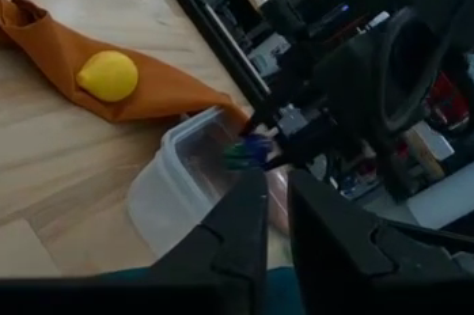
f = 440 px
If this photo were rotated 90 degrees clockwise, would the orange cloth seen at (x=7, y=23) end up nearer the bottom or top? Top.
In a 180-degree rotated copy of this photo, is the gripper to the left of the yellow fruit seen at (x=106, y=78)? Yes.
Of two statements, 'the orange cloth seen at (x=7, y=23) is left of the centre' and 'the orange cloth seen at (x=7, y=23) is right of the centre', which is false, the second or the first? The second.
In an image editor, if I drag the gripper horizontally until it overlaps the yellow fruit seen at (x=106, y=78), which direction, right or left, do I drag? Left.
